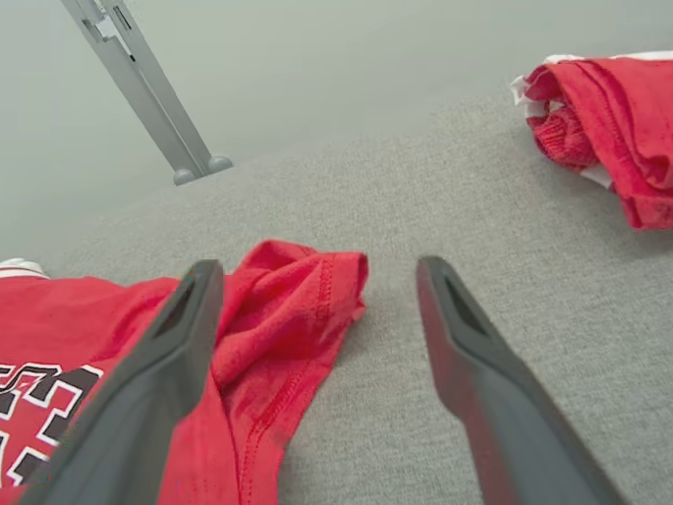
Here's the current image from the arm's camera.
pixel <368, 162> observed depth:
382 mm
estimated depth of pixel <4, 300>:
343 mm
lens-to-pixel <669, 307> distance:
217 mm
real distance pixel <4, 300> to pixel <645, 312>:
402 mm
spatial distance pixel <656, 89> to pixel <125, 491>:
290 mm
